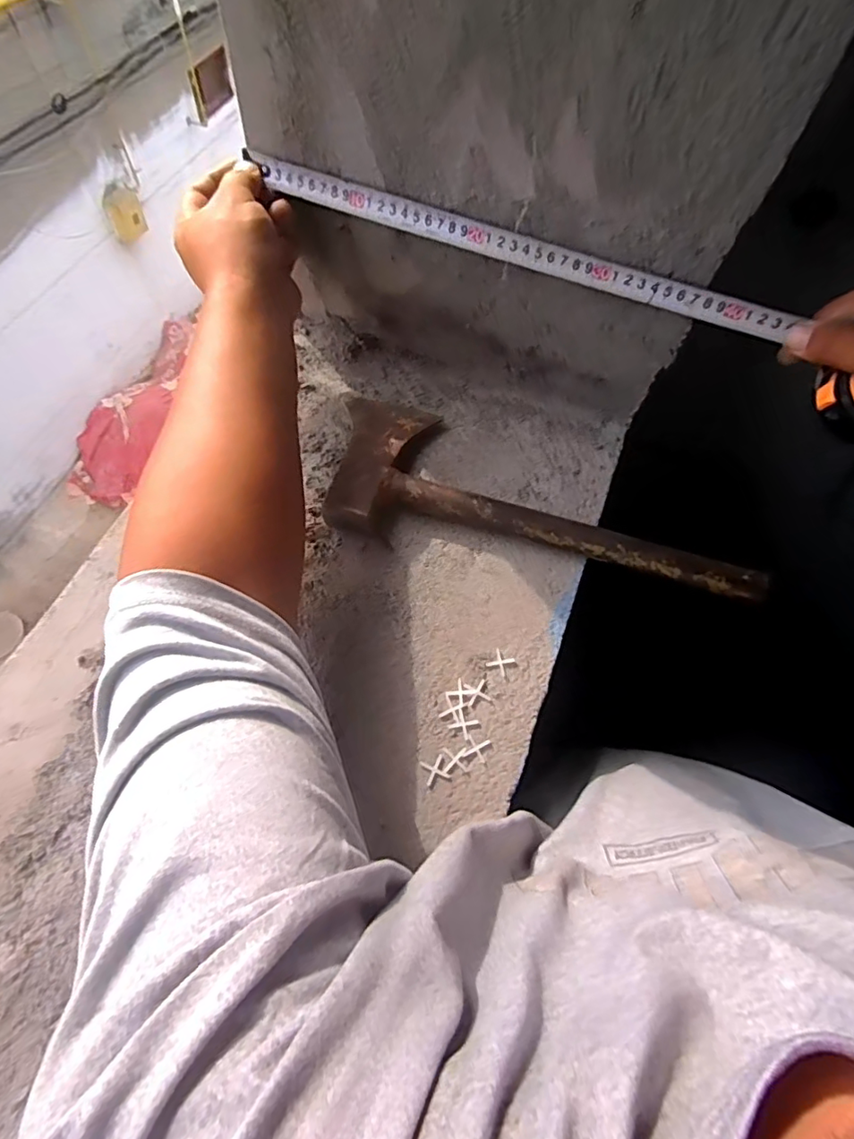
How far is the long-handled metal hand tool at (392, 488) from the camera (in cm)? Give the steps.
Edges: (332, 476), (769, 582)
True size across the view ≈ 37.1 cm
Size in the image = √((769 - 332)² + (582 - 476)²) = 450 px
Focal length ≈ 560 px
Distance = focal length × true size / size in the image = 560 × 37.1 / 450 = 46.2 cm
